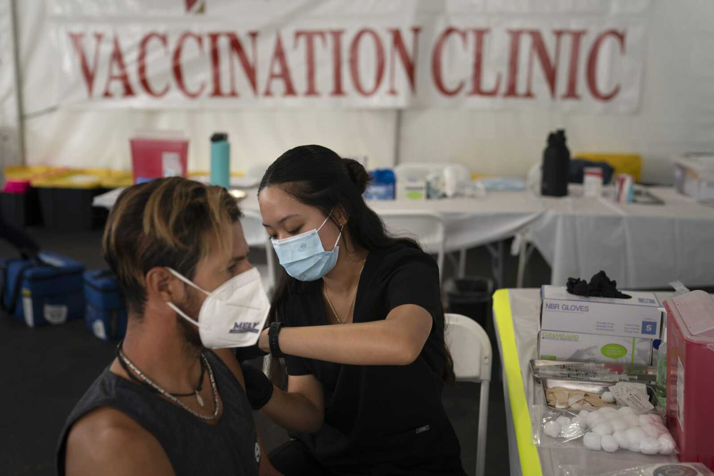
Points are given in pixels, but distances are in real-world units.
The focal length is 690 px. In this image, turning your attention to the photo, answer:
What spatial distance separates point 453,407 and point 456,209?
90cm

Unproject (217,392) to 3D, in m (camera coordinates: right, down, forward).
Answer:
(-0.25, 0.27, 1.23)

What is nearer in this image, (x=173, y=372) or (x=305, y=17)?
(x=173, y=372)

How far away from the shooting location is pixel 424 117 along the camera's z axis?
486cm

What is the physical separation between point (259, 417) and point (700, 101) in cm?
362

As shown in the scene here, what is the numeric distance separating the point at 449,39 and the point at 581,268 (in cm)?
224

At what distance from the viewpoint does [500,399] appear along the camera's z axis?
272 centimetres

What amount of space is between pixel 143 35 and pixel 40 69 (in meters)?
0.92

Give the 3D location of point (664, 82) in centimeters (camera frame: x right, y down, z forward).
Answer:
(203, -103, 457)

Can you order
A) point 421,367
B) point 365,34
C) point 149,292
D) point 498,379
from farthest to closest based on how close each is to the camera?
point 365,34, point 498,379, point 421,367, point 149,292

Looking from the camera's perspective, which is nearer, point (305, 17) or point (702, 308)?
point (702, 308)

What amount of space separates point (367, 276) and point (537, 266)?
326 cm

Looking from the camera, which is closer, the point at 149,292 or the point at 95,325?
the point at 149,292

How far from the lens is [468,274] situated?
438 cm

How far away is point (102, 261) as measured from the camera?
452cm

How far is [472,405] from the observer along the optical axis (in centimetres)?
271

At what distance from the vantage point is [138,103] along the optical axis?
5090 millimetres

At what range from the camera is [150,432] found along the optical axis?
1.02 meters

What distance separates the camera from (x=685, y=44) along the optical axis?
4.48 m

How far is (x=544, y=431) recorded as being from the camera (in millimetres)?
1250

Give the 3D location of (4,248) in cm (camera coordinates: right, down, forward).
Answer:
(-249, 7, 488)

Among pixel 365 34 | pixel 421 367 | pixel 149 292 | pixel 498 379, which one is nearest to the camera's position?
pixel 149 292

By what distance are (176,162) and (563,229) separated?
1861mm
